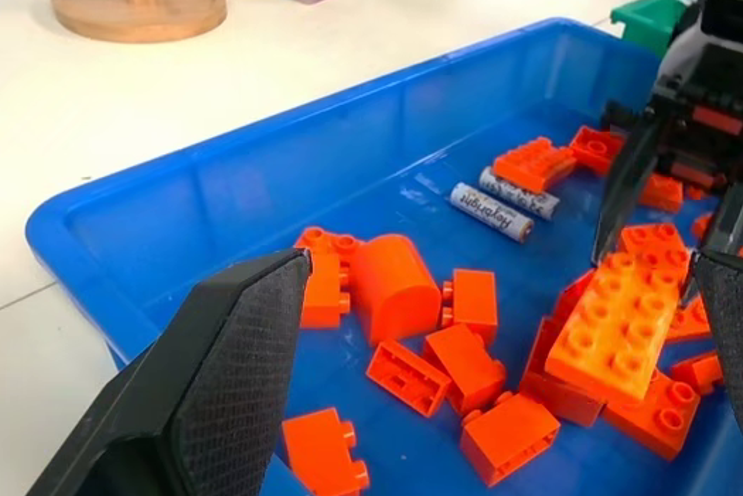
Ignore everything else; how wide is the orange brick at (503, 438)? 33 mm
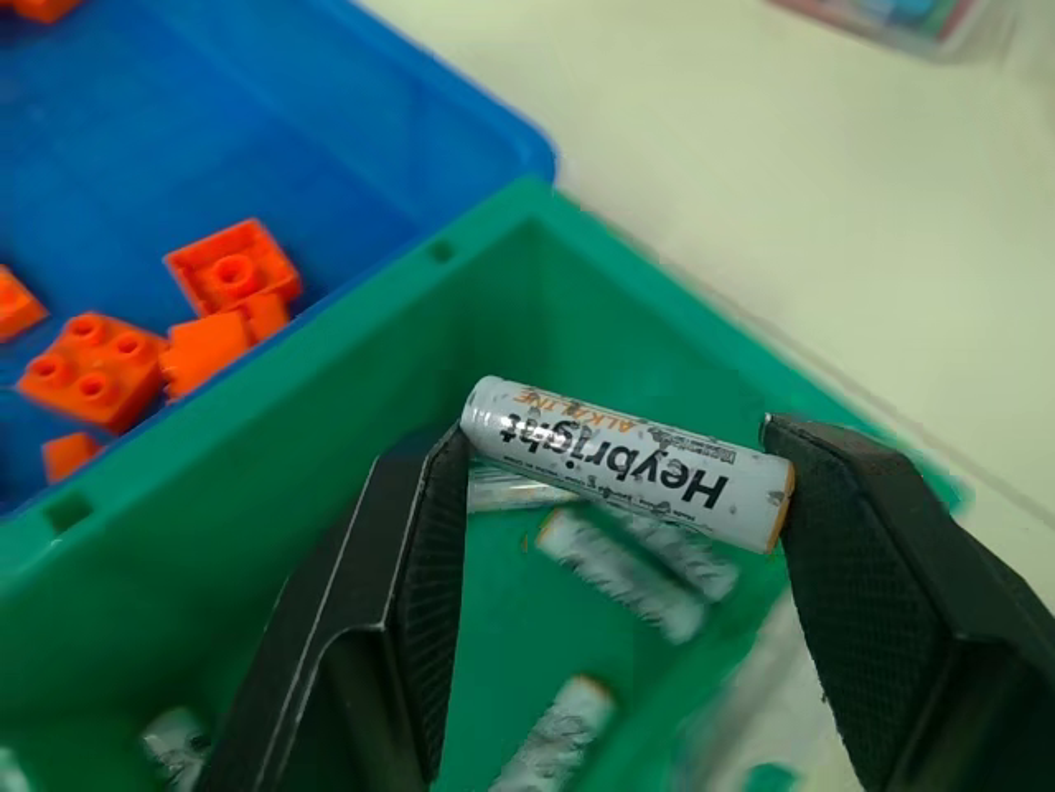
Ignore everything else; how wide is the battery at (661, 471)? 13 mm
